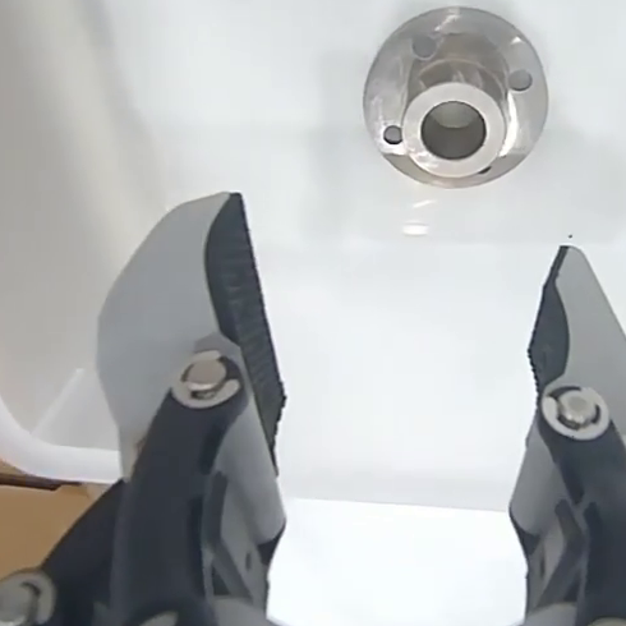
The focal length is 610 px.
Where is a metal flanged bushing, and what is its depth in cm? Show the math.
Position in the image: (456, 99)
Edge pixels: (364, 97), (547, 97)
Span in the image = 547 − 364 = 183 px
Physical span ≈ 5.5 cm
Distance from the camera = focal length × physical span ÷ span in the image = 610 × 5.5 ÷ 183 = 18.3 cm
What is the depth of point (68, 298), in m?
0.187
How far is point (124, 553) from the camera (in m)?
0.068
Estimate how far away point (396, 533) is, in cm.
36.4
